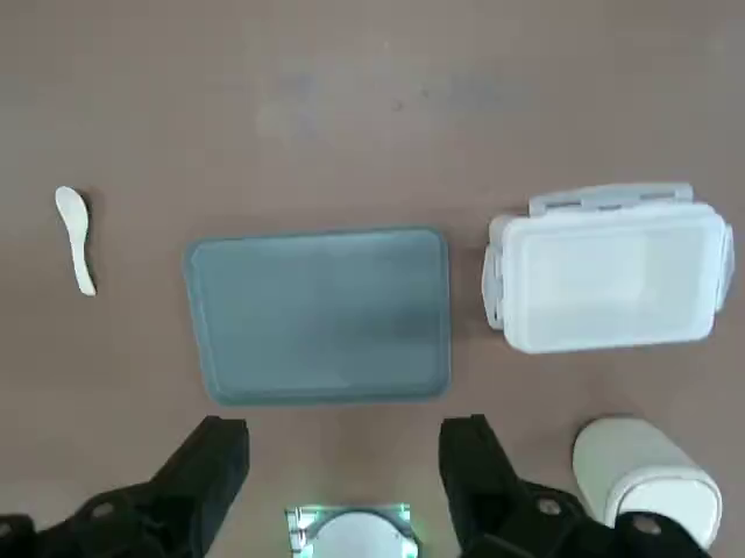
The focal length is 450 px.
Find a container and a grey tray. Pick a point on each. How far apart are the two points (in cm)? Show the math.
Container: at (609, 266), depth ≈ 58.8 cm
Grey tray: at (330, 316), depth ≈ 62.0 cm
Offset in the image plane ≈ 37.6 cm
Depth offset = 62.0 − 58.8 = 3.2 cm
Straight-line distance = √(offset in the image plane² + depth offset²) = √(37.6² + 3.2²) = 37.7 cm
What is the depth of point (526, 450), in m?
0.68
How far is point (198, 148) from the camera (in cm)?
56.9
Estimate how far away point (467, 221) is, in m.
0.58
